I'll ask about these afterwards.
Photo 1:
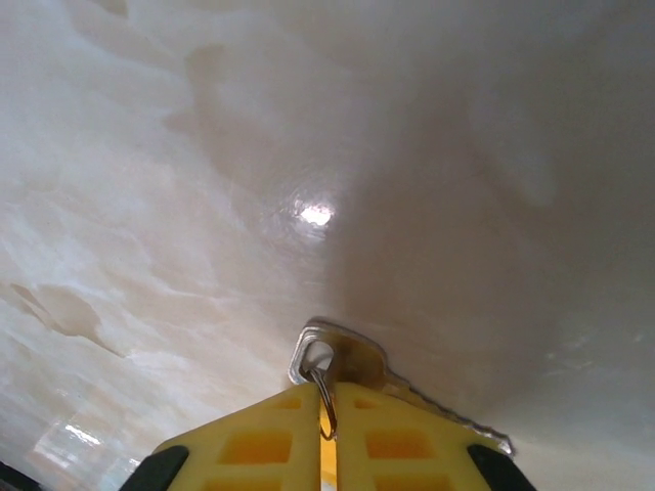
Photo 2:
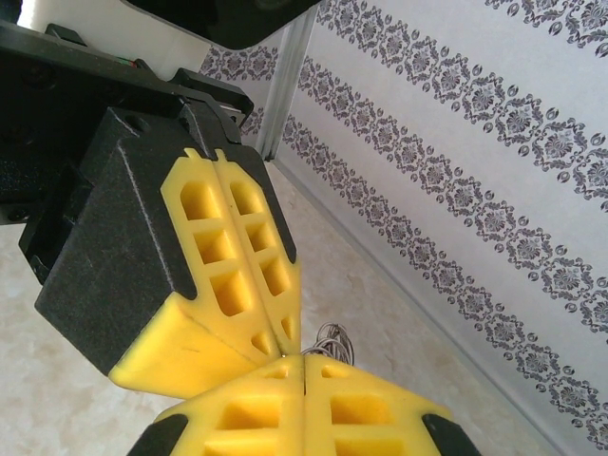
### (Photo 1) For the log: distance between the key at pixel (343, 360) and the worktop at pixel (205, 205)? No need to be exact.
45 mm

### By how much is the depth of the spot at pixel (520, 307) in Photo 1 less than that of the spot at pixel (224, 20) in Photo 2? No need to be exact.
32 mm

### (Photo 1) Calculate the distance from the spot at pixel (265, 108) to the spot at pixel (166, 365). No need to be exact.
96 mm

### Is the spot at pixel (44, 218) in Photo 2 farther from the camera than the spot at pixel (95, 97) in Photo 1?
Yes

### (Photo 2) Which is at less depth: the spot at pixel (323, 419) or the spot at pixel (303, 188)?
The spot at pixel (323, 419)

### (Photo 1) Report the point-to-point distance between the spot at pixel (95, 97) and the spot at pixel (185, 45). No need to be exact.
25 mm

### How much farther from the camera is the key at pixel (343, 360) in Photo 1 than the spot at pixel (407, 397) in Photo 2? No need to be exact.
21 mm

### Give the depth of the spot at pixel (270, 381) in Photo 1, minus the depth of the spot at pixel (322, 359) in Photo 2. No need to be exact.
23 mm

